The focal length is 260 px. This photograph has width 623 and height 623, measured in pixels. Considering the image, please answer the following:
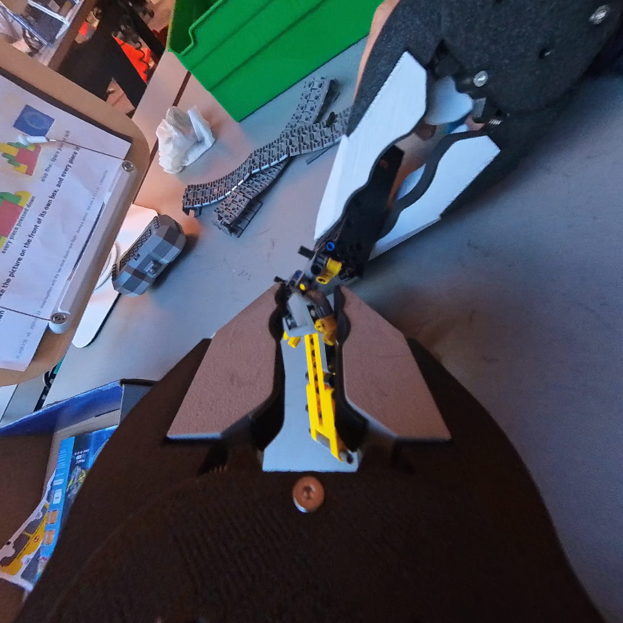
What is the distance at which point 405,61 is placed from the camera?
0.391ft

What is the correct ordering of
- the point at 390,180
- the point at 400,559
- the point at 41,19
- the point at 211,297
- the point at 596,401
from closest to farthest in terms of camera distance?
the point at 400,559 → the point at 596,401 → the point at 390,180 → the point at 211,297 → the point at 41,19

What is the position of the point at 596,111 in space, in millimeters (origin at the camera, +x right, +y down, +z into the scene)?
(188, -132, 173)

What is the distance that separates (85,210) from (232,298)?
20.1cm

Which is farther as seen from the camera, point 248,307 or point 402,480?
point 248,307

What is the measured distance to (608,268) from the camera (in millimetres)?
146

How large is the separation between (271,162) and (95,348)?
13.39 inches

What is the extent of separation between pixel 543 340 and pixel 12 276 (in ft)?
1.465

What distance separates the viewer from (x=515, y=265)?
6.57 inches

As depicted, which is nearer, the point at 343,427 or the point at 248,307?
the point at 343,427

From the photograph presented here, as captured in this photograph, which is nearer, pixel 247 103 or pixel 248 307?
pixel 248 307

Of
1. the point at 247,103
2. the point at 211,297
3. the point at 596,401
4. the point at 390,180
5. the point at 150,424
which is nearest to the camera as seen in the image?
the point at 150,424

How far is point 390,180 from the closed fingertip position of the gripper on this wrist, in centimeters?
9.6

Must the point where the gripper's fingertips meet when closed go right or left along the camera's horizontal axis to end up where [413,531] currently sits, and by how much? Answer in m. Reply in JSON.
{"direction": "right", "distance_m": 0.018}

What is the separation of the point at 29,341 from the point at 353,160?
0.346m

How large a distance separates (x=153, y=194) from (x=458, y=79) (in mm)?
444

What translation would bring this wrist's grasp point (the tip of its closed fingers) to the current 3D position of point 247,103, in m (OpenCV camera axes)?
(-0.085, -0.262, 0.194)

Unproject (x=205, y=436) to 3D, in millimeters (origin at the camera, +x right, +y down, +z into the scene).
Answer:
(-26, 30, 63)

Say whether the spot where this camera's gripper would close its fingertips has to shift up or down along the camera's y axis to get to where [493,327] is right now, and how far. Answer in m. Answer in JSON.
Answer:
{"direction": "down", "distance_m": 0.025}

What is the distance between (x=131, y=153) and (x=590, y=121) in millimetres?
446

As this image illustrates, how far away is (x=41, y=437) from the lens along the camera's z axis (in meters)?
0.321

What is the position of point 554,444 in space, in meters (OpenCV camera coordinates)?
(0.126, 0.069, 0.135)

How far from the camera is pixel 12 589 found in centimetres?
26.7

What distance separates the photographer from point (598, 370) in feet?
0.446

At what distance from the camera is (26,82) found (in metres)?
0.280

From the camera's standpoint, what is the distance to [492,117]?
0.134 metres

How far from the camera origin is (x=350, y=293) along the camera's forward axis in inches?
4.80
